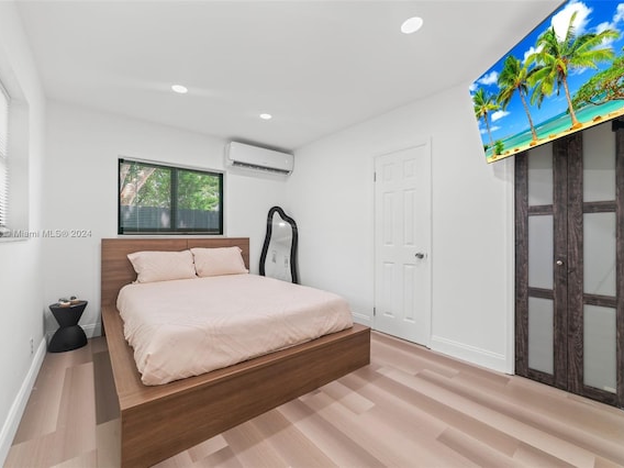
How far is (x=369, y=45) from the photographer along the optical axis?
214cm

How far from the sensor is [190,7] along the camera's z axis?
1.76 meters

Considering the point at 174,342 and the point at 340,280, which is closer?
the point at 174,342

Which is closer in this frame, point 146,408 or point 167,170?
point 146,408

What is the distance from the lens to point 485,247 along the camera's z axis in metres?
2.55

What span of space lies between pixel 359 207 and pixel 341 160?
2.32 ft

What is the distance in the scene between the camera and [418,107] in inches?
118

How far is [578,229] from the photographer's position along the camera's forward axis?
2124 mm

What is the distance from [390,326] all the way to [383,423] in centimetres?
159

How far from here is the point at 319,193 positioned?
4143 millimetres

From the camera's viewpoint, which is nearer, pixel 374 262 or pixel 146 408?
pixel 146 408

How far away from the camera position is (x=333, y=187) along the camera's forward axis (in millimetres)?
3936

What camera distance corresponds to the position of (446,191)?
2787 mm

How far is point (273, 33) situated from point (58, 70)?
191 centimetres

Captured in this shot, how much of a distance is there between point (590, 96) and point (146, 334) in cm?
272

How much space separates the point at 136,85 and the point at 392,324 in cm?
351

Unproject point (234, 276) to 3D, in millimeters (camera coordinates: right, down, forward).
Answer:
(-960, 520, 3546)

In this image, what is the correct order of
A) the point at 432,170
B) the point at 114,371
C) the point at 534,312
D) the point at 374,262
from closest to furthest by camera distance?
the point at 114,371 → the point at 534,312 → the point at 432,170 → the point at 374,262

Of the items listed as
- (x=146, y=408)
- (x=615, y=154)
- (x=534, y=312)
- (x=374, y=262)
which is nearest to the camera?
(x=146, y=408)

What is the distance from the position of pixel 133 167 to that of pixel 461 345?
4056 mm

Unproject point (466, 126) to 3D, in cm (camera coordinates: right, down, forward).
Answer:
(137, -96, 265)

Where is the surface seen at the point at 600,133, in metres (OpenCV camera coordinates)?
(1.94, -0.68, 2.03)

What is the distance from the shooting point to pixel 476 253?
2.60 meters
